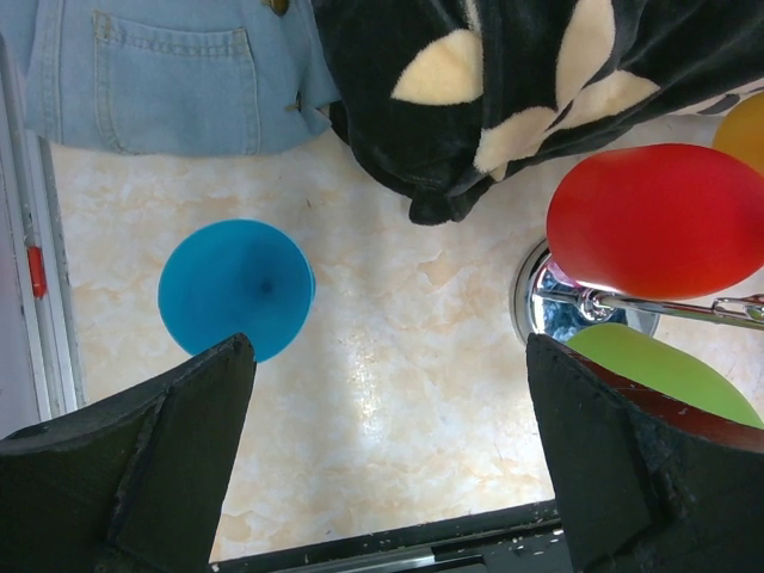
end effector lateral offset to the blue cloth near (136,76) ... left 8in
remaining gripper advance to the blue cloth ... 11in
